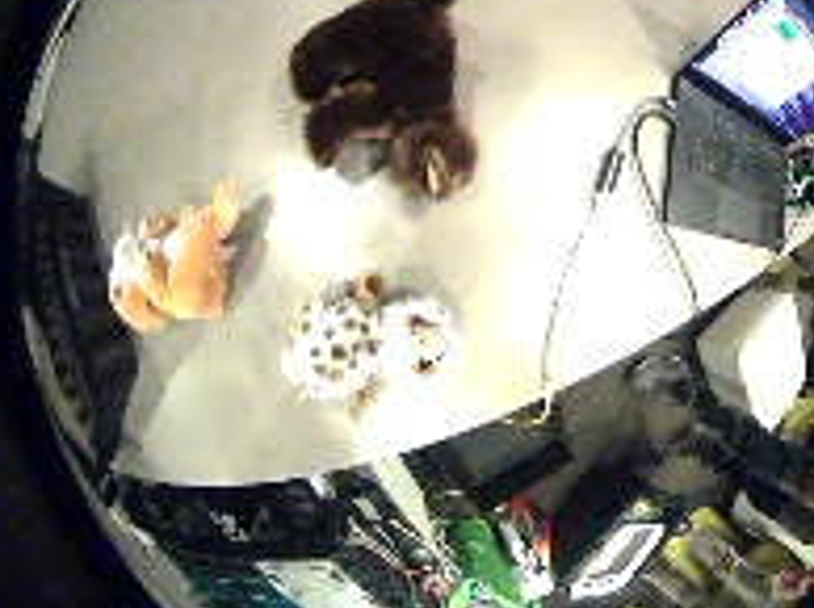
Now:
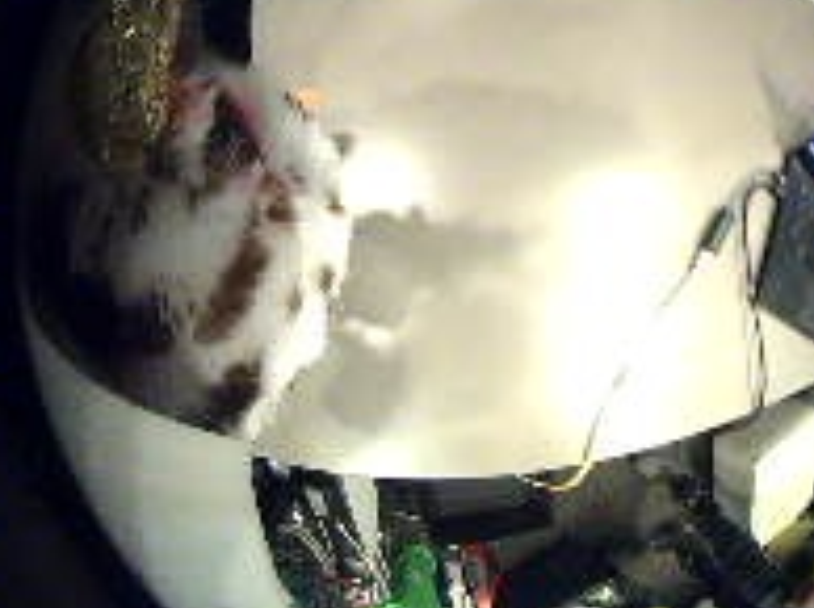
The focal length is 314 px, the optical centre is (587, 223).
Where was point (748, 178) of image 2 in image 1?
[634, 110]
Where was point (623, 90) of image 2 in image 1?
[489, 64]
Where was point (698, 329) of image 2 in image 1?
[613, 258]
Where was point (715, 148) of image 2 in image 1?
[598, 86]
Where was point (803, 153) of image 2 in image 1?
[690, 72]
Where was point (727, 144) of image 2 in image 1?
[610, 80]
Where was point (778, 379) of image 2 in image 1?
[708, 284]
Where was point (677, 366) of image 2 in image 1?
[602, 294]
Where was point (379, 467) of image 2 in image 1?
[380, 446]
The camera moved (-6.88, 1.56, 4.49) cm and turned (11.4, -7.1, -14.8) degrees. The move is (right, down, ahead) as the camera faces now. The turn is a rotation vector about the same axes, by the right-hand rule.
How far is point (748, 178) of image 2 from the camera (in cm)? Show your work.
Same point in image 1: (634, 110)
Lens distortion: too large to triangulate
Depth: about 41.0 cm
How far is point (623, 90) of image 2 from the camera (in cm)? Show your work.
Same point in image 1: (489, 64)
Lens distortion: too large to triangulate
Depth: about 33.8 cm
